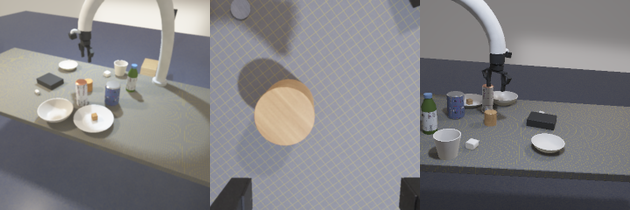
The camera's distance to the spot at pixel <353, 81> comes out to 28.7cm.
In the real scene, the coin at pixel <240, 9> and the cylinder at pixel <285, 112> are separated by 11.7cm, point to point.
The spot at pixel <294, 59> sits 28.1cm from the camera.
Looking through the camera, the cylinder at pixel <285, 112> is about 23.4cm away.
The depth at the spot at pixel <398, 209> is 31.8cm.
